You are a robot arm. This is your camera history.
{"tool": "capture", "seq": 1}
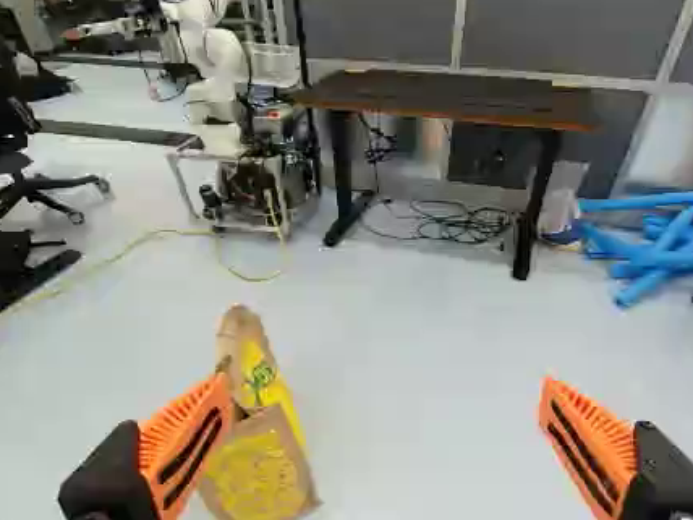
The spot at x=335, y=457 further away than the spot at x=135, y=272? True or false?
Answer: False.
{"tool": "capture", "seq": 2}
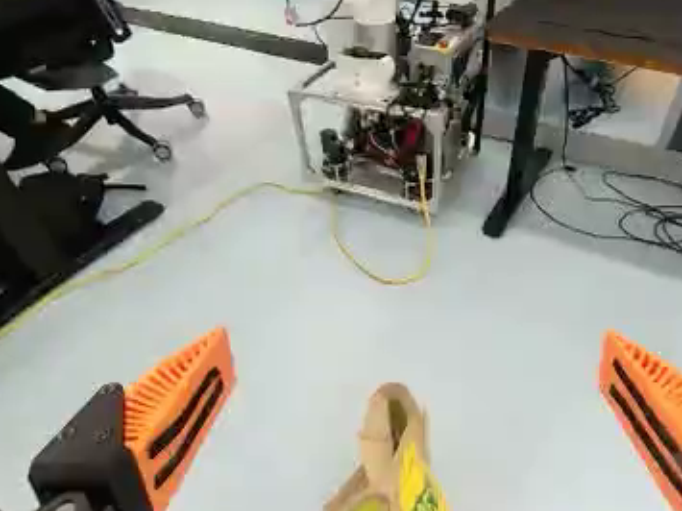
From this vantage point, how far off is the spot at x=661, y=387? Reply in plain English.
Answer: Depth: 0.13 m.
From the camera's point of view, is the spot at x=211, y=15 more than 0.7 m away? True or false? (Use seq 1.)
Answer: True.
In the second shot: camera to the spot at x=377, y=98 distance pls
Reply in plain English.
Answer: That's 1.33 m.
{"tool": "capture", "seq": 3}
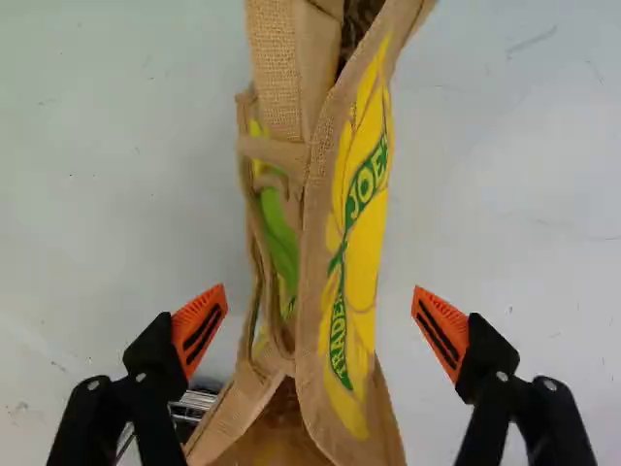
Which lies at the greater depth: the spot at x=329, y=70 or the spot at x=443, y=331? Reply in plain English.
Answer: That would be the spot at x=443, y=331.
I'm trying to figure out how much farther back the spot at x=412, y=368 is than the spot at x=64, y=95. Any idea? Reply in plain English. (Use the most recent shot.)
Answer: About 0.20 m further away.
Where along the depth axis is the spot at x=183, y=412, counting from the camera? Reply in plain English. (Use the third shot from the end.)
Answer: It's 0.15 m away.
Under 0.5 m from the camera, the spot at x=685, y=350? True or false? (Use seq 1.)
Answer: False.
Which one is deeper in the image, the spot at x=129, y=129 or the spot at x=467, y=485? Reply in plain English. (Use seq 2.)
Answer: My answer is the spot at x=129, y=129.
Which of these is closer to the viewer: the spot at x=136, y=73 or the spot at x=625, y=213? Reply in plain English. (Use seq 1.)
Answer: Pretty sure it's the spot at x=625, y=213.
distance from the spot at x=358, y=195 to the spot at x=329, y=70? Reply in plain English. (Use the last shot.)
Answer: Around 0.11 m.
